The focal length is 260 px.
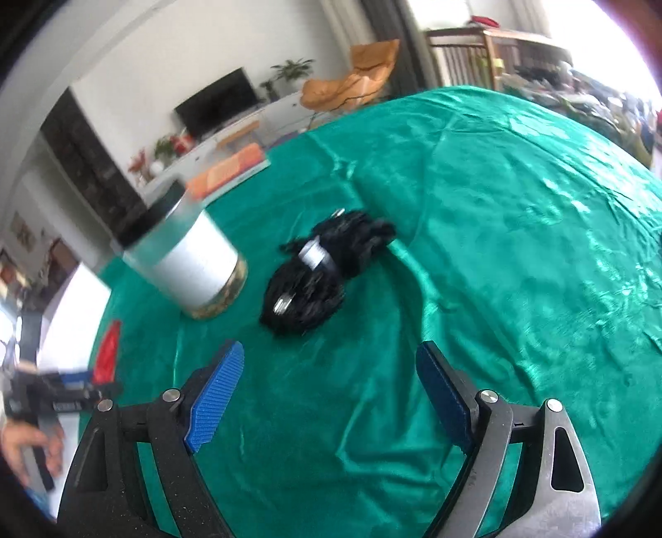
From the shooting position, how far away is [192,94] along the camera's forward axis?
1932mm

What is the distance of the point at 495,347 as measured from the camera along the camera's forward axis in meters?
0.121

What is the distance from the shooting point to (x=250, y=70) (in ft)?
6.373

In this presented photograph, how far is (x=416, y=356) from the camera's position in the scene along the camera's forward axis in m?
0.115

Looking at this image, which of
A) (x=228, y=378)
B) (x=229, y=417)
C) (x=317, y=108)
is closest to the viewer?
(x=228, y=378)

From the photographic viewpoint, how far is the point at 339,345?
0.162 m

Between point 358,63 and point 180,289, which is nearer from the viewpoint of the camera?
point 180,289

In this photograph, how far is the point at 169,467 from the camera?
3.9 centimetres

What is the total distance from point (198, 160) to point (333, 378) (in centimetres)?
291.6

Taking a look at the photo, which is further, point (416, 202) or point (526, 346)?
point (416, 202)

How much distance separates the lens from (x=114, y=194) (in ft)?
7.424

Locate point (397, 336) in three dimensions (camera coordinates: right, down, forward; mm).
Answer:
(43, 37, 151)

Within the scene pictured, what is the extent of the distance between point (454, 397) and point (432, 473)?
0.062 meters

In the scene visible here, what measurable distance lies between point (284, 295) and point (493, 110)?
46.6 centimetres

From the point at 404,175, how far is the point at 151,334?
345mm

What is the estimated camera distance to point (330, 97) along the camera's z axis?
1.486 meters

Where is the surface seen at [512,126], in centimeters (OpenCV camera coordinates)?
(27.5, -22.2, 25.9)
